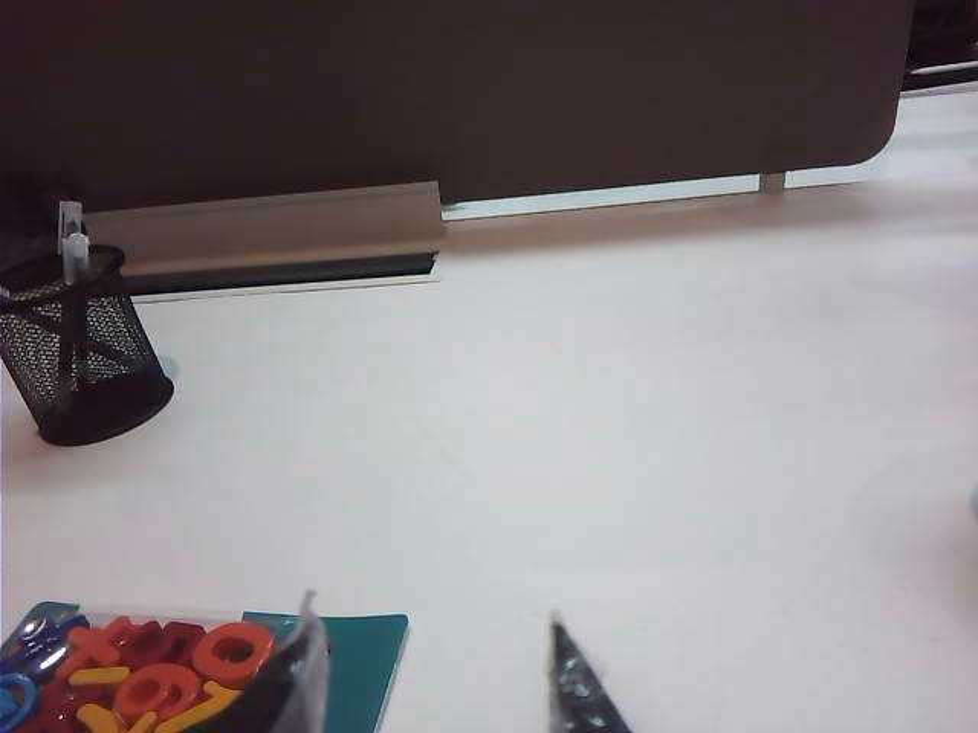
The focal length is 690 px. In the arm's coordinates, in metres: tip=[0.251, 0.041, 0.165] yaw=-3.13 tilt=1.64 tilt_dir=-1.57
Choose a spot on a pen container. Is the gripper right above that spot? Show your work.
Pen container: at (84, 358)
Where the gripper would land: below the image
Gap right in the image: about -0.257 m
Gap up in the image: about 0.302 m
Image right, in the arm's axes = (cos(yaw), sin(yaw)) = (cos(-3.13), sin(-3.13)) = (-1.000, -0.012)
Image up, in the arm's axes = (-sin(yaw), cos(yaw)) = (0.012, -1.000)
Move = gap right * image right + gap up * image up = -0.257 * (-1.000, -0.012) + 0.302 * (0.012, -1.000) = (0.261, -0.299) m
New position = tip + move = (0.251, 0.041) + (0.261, -0.299) = (0.512, -0.258) m
Distance to move = sqrt(0.261^2 + (-0.299)^2) = 0.397 m
Lined up (within 0.02 m)? 0.397 >= 0.02, so no
